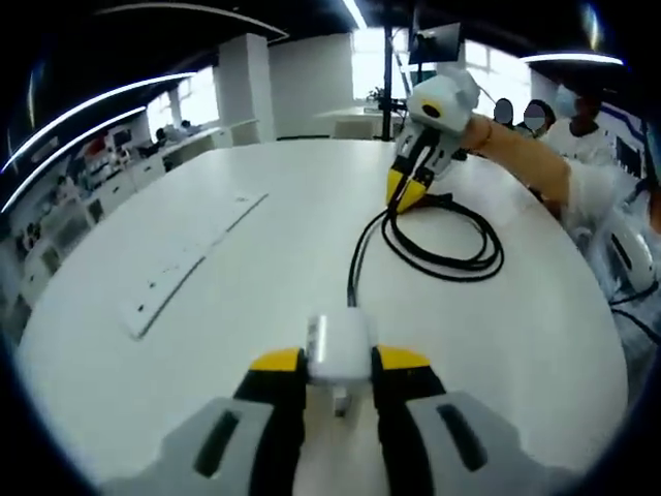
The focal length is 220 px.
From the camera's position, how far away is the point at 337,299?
0.18m

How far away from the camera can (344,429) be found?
97 millimetres

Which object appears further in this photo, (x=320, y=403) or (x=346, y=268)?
(x=346, y=268)

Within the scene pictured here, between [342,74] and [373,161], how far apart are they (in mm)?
4366

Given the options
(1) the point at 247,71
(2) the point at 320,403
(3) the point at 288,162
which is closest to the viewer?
(2) the point at 320,403

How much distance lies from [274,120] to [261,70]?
1218mm

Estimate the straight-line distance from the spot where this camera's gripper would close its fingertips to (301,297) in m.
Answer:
0.07

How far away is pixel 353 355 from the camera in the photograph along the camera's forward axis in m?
0.10

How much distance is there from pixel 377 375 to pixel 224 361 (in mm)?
117

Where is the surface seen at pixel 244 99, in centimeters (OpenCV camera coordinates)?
(-175.2, -282.4, 319.7)

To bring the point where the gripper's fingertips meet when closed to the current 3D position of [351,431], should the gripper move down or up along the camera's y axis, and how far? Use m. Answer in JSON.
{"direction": "down", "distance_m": 0.060}

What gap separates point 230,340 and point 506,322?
0.770 ft

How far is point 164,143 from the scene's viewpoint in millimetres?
2335

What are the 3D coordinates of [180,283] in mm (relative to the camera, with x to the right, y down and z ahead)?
(-174, 41, 196)

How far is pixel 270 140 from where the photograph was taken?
4.04 m

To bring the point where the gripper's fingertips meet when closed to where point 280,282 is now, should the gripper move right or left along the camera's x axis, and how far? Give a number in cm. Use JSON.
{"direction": "left", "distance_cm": 4.9}

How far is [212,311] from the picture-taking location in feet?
0.55

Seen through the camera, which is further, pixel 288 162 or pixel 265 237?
pixel 288 162

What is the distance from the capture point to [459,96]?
0.544ft

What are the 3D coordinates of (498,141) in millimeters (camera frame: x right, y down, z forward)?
(259, -169, 243)

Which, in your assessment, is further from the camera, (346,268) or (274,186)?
(274,186)

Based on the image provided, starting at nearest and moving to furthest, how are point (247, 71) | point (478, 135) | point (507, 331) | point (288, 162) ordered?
point (507, 331) < point (478, 135) < point (288, 162) < point (247, 71)

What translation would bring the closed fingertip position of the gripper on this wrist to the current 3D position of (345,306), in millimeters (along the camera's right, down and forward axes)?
(10, -3, 48)

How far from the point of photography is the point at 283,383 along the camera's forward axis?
7.3 centimetres

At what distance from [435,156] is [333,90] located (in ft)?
15.03

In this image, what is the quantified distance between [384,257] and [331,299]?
2.87 inches

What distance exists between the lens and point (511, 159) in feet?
0.82
